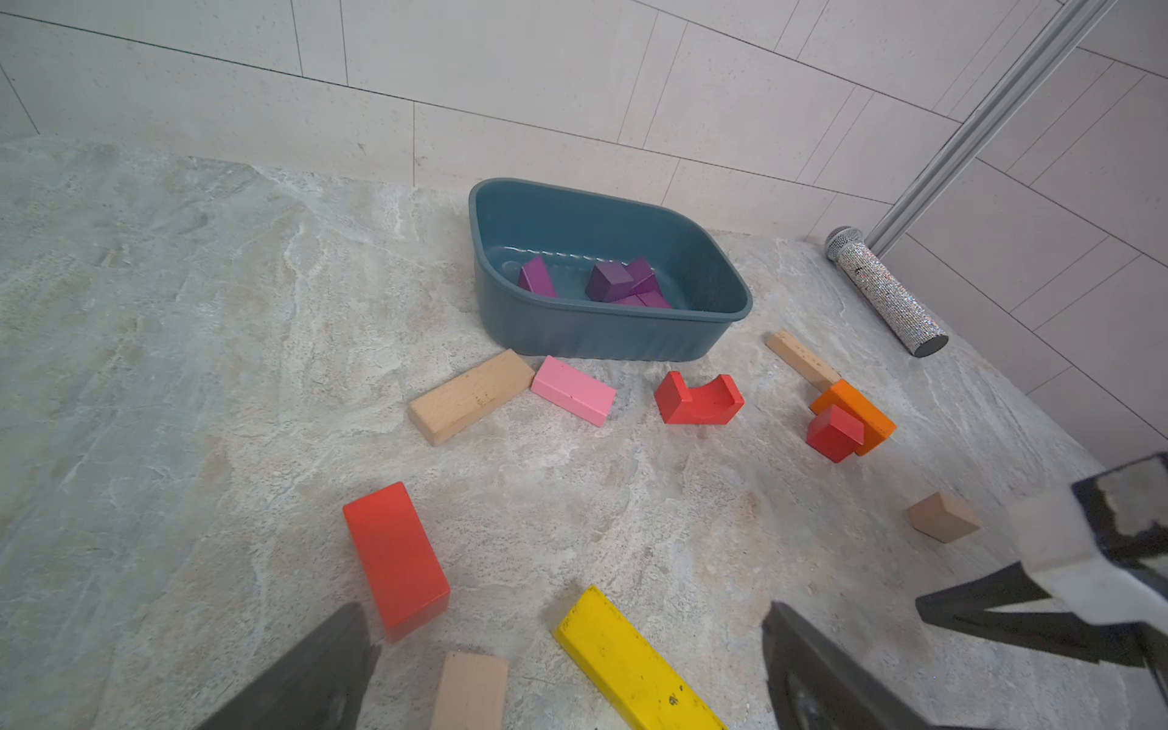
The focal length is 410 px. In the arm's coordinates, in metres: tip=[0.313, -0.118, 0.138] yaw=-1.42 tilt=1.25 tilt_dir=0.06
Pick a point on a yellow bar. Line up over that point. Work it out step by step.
Yellow bar: at (631, 670)
Spot straight below the gripper: (499, 694)
Offset right in the image ≈ 0.065 m
Offset up in the image ≈ 0.011 m
Image right, in the arm's axes = (cos(yaw), sin(yaw)) = (cos(-1.42), sin(-1.42)) = (0.150, -0.989)
Image up, in the arm's axes = (-sin(yaw), cos(yaw)) = (0.989, 0.150)
Move = offset right · image right + offset up · image up = 0.065 · (0.150, -0.989) + 0.011 · (0.989, 0.150) = (0.021, -0.063) m
New position = tip + move = (0.313, -0.118) + (0.021, -0.063) = (0.334, -0.181) m
Distance to move = √(0.021² + (-0.063)²) = 0.066 m
Lined up already (within 0.02 m)? 0.066 ≥ 0.02, so no
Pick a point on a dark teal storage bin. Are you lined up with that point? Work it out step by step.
Dark teal storage bin: at (587, 335)
Spot straight below the gripper: (499, 694)
Offset right in the image ≈ 0.044 m
Offset up in the image ≈ 0.227 m
Image right, in the arm's axes = (cos(yaw), sin(yaw)) = (cos(-1.42), sin(-1.42)) = (0.150, -0.989)
Image up, in the arm's axes = (-sin(yaw), cos(yaw)) = (0.989, 0.150)
Move = offset right · image right + offset up · image up = 0.044 · (0.150, -0.989) + 0.227 · (0.989, 0.150) = (0.231, -0.009) m
New position = tip + move = (0.313, -0.118) + (0.231, -0.009) = (0.544, -0.127) m
Distance to move = √(0.231² + (-0.009)²) = 0.231 m
Lined up (within 0.02 m)? 0.231 ≥ 0.02, so no
